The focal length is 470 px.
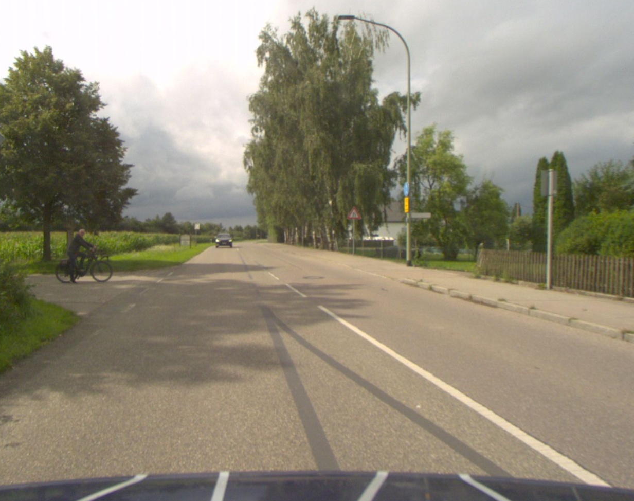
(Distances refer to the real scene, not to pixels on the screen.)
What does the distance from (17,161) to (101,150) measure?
4.37 meters

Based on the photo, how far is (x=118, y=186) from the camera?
20.2 m

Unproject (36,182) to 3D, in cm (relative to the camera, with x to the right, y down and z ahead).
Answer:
(-1170, -282, 1750)

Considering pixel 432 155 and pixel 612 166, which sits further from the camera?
pixel 612 166

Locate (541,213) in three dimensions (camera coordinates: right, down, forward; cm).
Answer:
(1347, -237, 3259)

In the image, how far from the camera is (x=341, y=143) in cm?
3583

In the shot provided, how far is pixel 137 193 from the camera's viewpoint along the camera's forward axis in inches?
816

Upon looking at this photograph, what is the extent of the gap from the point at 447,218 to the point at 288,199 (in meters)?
12.6

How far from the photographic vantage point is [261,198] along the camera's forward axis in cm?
5145

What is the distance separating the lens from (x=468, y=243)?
107 ft

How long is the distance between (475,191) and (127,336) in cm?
2959

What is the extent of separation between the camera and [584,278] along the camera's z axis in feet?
38.9

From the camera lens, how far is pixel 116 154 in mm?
21911

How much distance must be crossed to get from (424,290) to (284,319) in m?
5.40

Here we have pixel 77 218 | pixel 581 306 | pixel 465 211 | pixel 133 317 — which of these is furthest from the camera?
pixel 465 211

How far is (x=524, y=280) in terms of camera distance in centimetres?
1376

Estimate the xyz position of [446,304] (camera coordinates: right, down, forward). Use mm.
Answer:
(2731, 1200, 11315)

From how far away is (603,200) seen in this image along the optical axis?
3112cm

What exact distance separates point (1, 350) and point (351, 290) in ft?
31.9

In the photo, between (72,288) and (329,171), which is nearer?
(72,288)

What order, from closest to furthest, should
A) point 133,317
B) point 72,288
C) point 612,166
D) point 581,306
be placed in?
point 133,317 < point 581,306 < point 72,288 < point 612,166

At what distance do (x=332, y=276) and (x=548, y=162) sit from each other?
20.6m

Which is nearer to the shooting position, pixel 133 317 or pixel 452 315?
pixel 133 317
